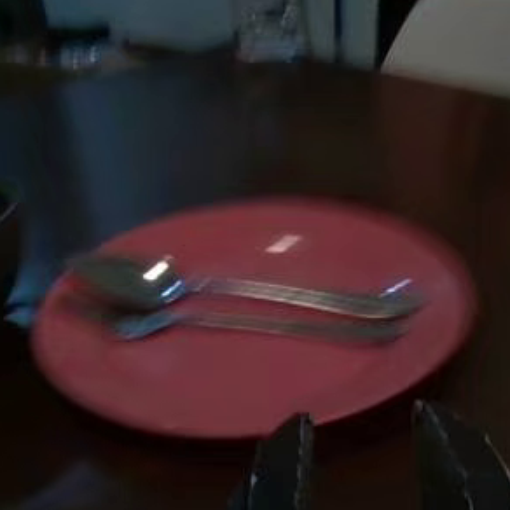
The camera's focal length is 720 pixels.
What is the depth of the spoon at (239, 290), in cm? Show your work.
Physical size ≈ 19.0 cm
Endpoints: (83, 281), (421, 301)
Size in pixels = √((421 - 83)² + (301 - 281)²) = 339 px
Distance = focal length × physical size / size in pixels = 720 × 19.0 / 339 = 40.4 cm
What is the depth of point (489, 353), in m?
0.354
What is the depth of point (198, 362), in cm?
36.0
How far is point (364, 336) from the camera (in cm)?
37.3
